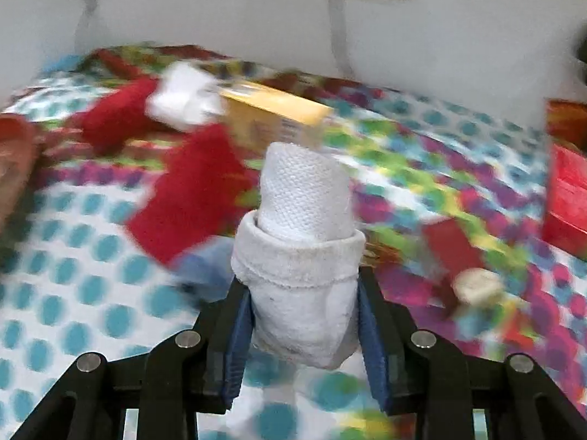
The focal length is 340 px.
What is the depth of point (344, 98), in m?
0.345
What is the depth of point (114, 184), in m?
0.264
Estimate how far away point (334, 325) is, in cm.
10.0
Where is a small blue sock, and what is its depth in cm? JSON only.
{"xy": [203, 268], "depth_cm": 15.7}
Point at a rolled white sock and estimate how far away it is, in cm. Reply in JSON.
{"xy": [301, 255], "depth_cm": 9.4}
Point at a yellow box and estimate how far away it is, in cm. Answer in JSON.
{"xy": [275, 116], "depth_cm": 24.9}
